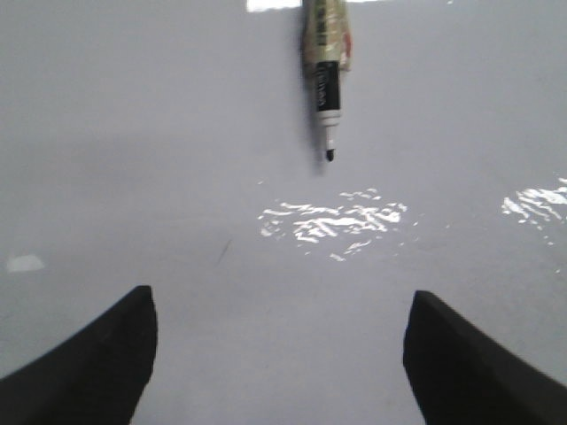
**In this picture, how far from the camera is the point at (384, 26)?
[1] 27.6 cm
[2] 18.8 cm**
1

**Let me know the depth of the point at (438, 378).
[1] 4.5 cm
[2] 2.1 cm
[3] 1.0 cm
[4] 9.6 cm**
4

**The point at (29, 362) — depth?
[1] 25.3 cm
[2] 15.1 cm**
1

